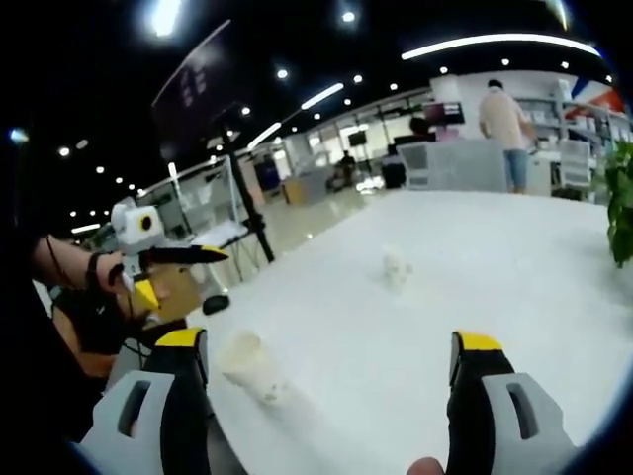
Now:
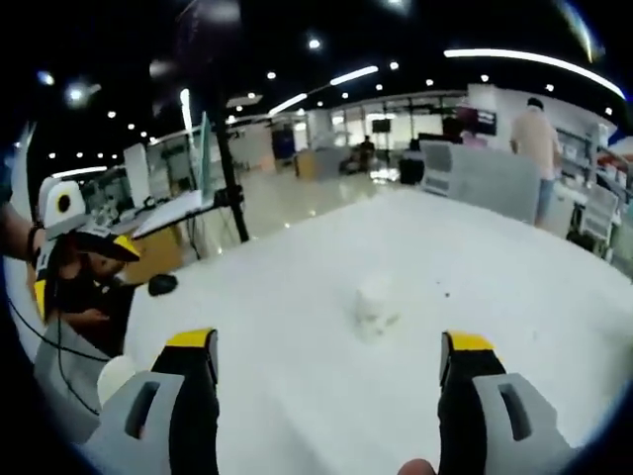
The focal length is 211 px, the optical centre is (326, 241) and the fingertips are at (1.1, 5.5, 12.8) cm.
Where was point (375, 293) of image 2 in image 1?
[394, 253]
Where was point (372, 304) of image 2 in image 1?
[394, 259]
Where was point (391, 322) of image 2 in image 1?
[409, 270]
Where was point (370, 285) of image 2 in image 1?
[389, 250]
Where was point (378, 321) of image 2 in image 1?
[400, 271]
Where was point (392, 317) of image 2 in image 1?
[409, 266]
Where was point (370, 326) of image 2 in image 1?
[395, 275]
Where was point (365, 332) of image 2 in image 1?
[392, 280]
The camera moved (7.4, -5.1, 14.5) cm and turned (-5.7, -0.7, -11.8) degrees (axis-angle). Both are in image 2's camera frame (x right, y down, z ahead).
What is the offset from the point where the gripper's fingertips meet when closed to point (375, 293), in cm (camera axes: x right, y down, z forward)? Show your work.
Same point in image 1: (394, 253)
Lens distortion: small
Without the rotation = (394, 253) rotated by (5.7, 0.7, 11.8) degrees = (395, 246)
Disparity in y = 246 − 293 = -47 px
Pixels from centre = 246 − 241 = 5 px
Depth = (focal length × move down − pixels from centre × move ahead) / disparity = (211 × (-5.1) − 5 × 14.5) / (-47) = (-1076.1 − 72.5) / (-47) = -1148.6 / (-47) = 24.4 cm
Right of the camera ≈ 5.9 cm
Down from the camera ≈ 6.3 cm
From the fingertips = (right, down, depth) − fingertips = (5.9, 6.3, 24.4) − (1.1, 5.5, 12.8) = (4.8, 0.8, 11.6) cm
Would closing now pinch that exact spot? no
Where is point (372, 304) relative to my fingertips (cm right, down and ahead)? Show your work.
Same point in image 1: (394, 259)
Lens distortion: small
Without the rotation = (394, 259) rotated by (5.7, 0.7, 11.8) degrees = (393, 252)
Disparity in y = 252 − 304 = -52 px
Pixels from centre = 252 − 241 = 11 px
Depth = (focal length × move down − pixels from centre × move ahead) / disparity = (211 × (-5.1) − 11 × 14.5) / (-52) = (-1076.1 − 159.5) / (-52) = -1235.6 / (-52) = 23.8 cm
Right of the camera ≈ 5.4 cm
Down from the camera ≈ 7.4 cm
From the fingertips = (right, down, depth) − fingertips = (5.4, 7.4, 23.8) − (1.1, 5.5, 12.8) = (4.3, 1.9, 11.0) cm
Would closing now pinch that exact spot? no
